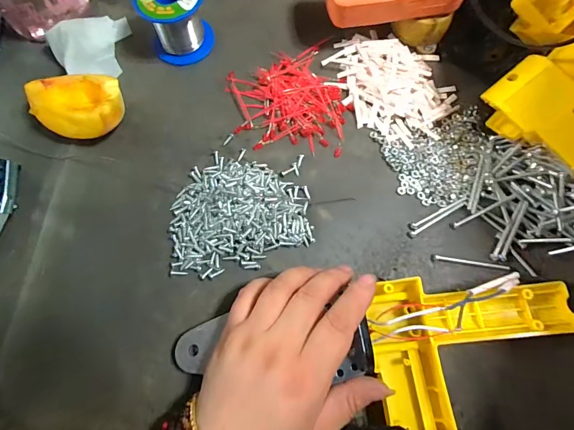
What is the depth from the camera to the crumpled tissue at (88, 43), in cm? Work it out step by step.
Edge pixels: (45, 34), (131, 34)
True size across the line of sight ≈ 8.8 cm
Apparent size = 131 − 45 = 86 px
Focal length ≈ 360 px
Depth = focal length × true size / apparent size = 360 × 8.8 / 86 = 36.8 cm
